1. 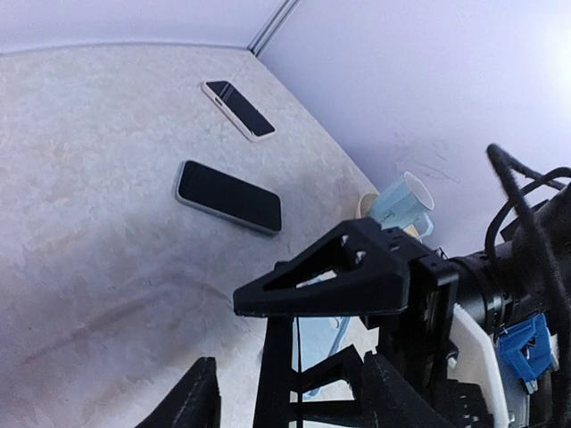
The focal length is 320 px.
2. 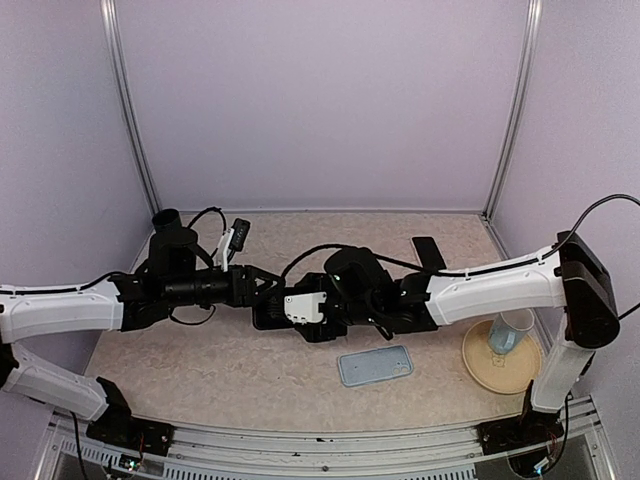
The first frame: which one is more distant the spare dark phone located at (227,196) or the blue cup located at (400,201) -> The blue cup.
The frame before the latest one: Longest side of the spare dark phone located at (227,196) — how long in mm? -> 152 mm.
